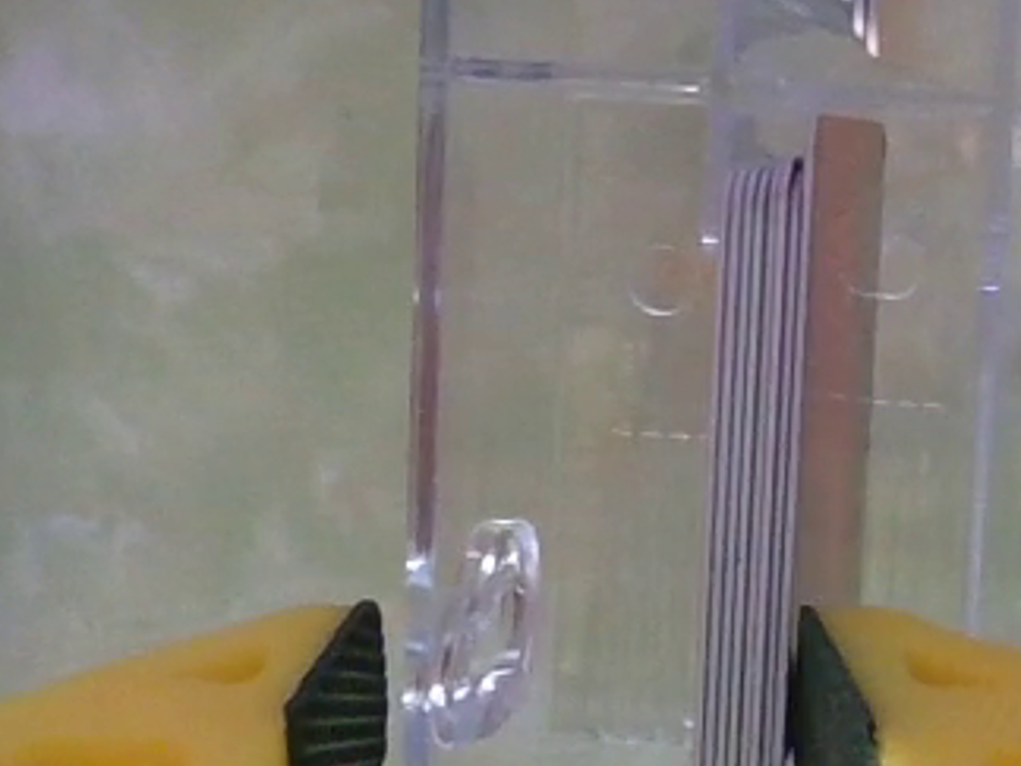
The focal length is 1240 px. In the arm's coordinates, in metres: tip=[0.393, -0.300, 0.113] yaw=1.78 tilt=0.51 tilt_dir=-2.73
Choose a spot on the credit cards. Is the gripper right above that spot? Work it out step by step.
Credit cards: at (761, 524)
Spot straight below the gripper: (656, 390)
Gap right in the image ≈ 0.012 m
Gap up in the image ≈ 0.006 m (as if seen from straight overhead; perspective puts the point's pixel below the landing spot)
Image right, in the arm's axes = (cos(yaw), sin(yaw)) = (cos(1.78), sin(1.78)) = (-0.208, 0.978)
Image up, in the arm's axes = (-sin(yaw), cos(yaw)) = (-0.978, -0.208)
Move = gap right × image right + gap up × image up = 0.012 × (-0.208, 0.978) + 0.006 × (-0.978, -0.208) = (-0.008, 0.010) m
Goal = tip + move = (0.393, -0.300) + (-0.008, 0.010) = (0.385, -0.290) m
Length of the move = √((-0.008)² + 0.010²) = 0.013 m
Lined up (within 0.02 m)? 0.013 < 0.02, so yes
